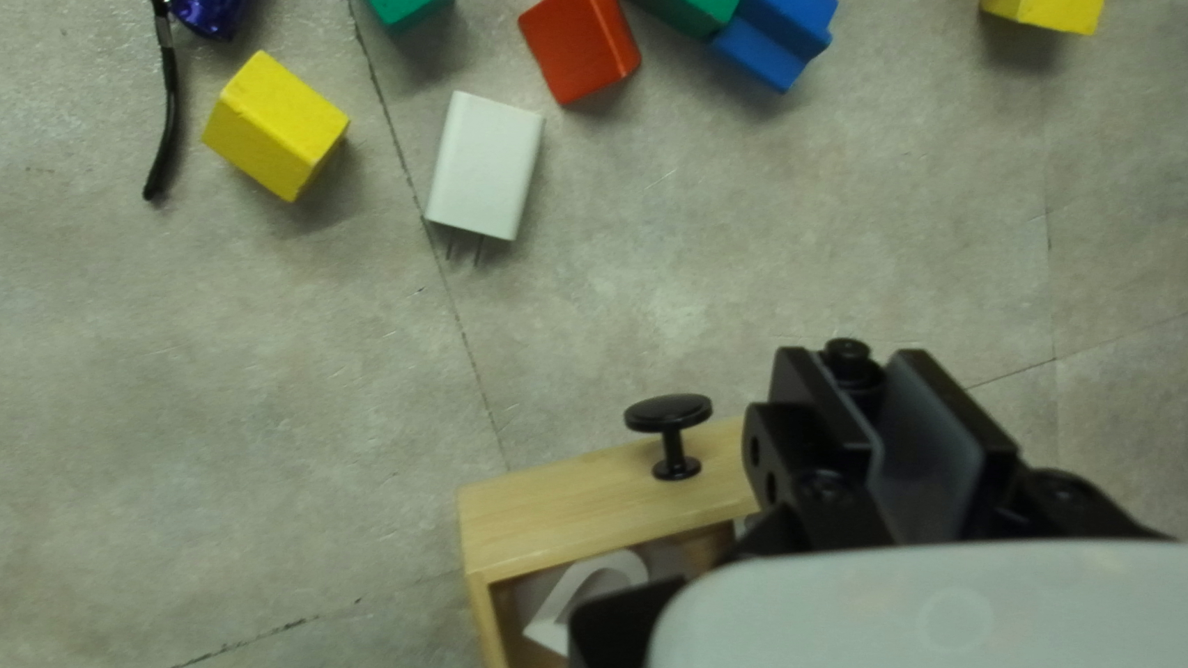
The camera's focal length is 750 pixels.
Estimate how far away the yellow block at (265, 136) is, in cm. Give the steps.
Actual size: about 4.1 cm
Endpoints: (241, 170), (305, 84)
Apparent size = sqrt((305 - 241)^2 + (170 - 84)^2) = 107 px
Depth = focal length * actual size / apparent size = 750 * 4.1 / 107 = 28.7 cm
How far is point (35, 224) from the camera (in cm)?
30.4
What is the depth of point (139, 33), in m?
0.29
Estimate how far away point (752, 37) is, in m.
0.30
